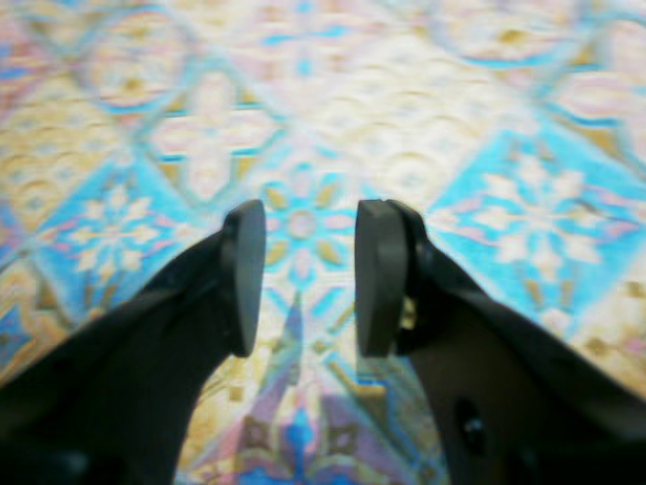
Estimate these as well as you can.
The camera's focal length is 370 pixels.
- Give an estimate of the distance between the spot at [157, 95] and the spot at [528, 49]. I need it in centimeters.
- 23.7 cm
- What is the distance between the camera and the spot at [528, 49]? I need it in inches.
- 8.4 in
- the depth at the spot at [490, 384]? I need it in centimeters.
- 6.7 cm
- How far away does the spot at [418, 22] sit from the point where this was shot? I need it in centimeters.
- 23.1 cm
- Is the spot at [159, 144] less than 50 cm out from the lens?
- yes
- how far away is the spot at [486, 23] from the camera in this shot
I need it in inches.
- 8.8 in
